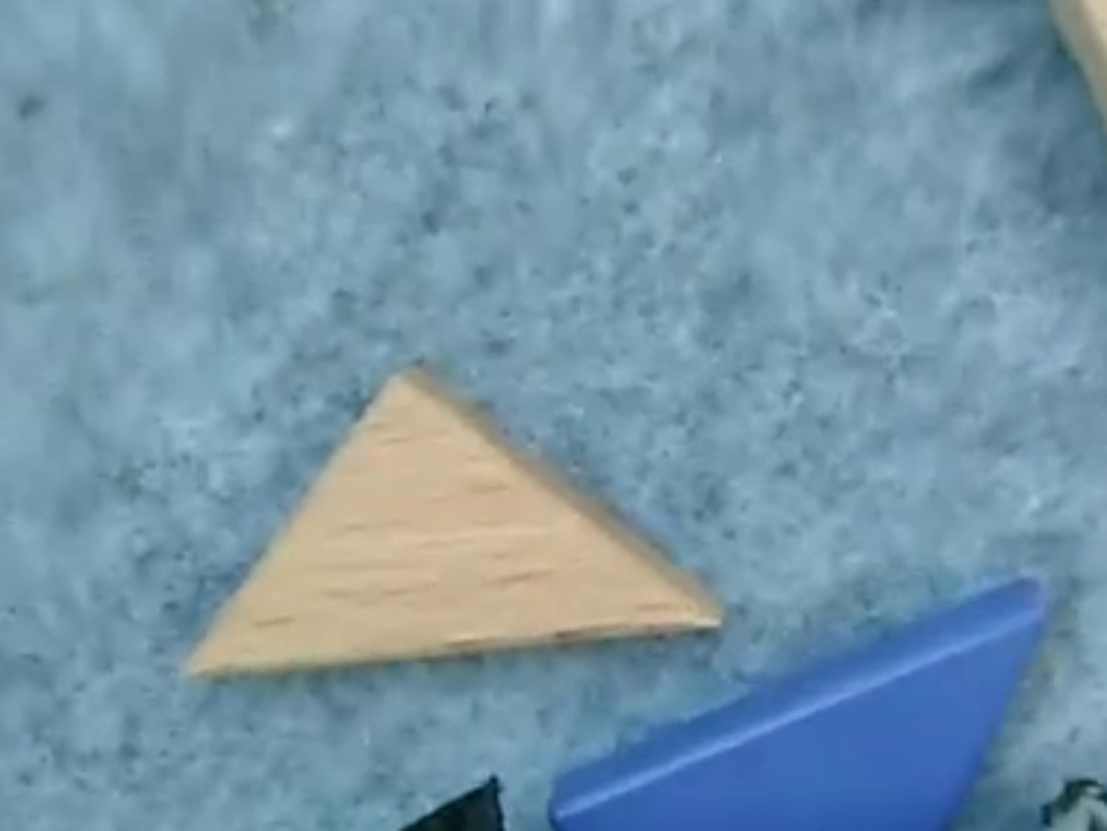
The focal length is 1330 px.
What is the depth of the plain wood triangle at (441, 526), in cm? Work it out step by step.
Actual span ≈ 2.4 cm
Edge pixels: (426, 374), (454, 652)
Span in pixels = sqrt((454 - 426)^2 + (652 - 374)^2) = 279 px
Depth = focal length * actual span / span in pixels = 1330 * 2.4 / 279 = 11.4 cm
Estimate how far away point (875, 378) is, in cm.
11.2
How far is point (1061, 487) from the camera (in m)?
0.11
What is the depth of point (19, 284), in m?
0.12
